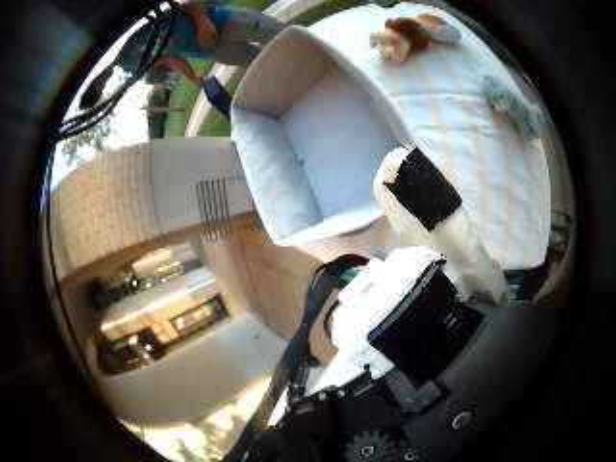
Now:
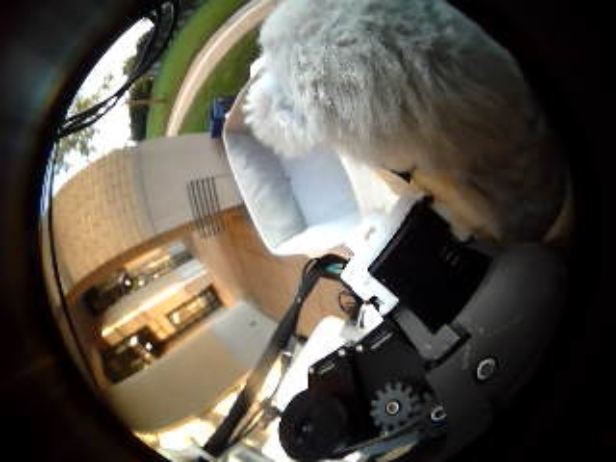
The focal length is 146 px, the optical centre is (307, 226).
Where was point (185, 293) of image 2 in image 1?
[191, 300]
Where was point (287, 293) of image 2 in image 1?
[296, 308]
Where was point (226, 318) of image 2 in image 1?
[230, 329]
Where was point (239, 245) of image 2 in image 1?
[249, 255]
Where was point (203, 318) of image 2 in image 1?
[207, 327]
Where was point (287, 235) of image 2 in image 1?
[298, 227]
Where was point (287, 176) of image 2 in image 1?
[301, 159]
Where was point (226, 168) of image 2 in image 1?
[238, 169]
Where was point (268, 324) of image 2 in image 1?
[273, 339]
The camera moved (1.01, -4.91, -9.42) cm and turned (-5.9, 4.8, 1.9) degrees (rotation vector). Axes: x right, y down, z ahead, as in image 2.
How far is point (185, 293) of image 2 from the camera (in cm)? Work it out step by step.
Same point in image 1: (191, 300)
Lens distortion: too large to triangulate
Depth by eye ~ 355.5 cm
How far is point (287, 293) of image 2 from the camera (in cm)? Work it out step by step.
Same point in image 1: (296, 308)
Lens distortion: too large to triangulate
Depth by eye ~ 215.6 cm
